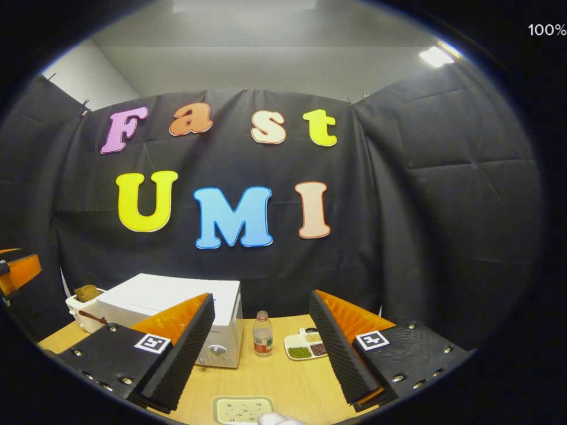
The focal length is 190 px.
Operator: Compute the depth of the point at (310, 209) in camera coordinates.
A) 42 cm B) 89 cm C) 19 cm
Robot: B
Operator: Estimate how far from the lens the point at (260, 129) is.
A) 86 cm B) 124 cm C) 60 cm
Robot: A
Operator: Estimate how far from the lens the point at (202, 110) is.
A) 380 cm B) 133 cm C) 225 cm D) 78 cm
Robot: D
